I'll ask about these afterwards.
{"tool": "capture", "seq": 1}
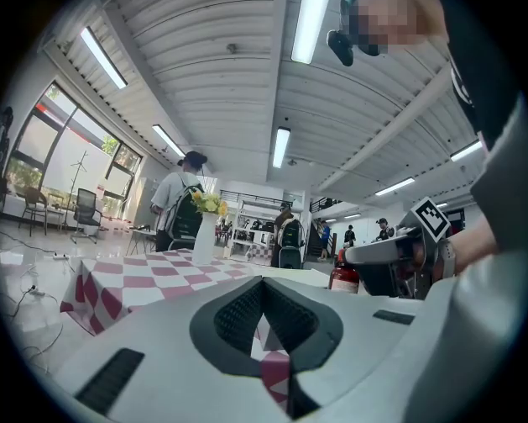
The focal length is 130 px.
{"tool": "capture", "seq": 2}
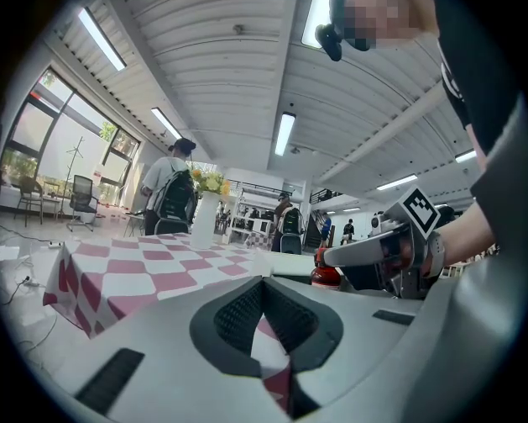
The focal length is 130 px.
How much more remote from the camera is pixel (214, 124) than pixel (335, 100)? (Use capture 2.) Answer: Around 1.16 m, I think.
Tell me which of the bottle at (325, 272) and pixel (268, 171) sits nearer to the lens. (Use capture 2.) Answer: The bottle at (325, 272) is nearer the lens.
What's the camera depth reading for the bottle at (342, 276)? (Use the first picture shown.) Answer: It's 0.15 m away.
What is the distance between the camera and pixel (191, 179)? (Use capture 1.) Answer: 0.96 m, roughly.
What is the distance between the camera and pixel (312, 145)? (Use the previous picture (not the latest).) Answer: Roughly 2.46 m from the viewpoint.
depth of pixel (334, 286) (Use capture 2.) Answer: Approximately 0.14 m.
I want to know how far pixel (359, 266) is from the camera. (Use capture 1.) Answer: Its depth is about 0.14 m.
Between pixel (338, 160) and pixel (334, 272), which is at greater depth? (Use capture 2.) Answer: Probably pixel (338, 160).
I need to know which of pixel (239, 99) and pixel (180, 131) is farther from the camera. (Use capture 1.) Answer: Pixel (180, 131) is further away.
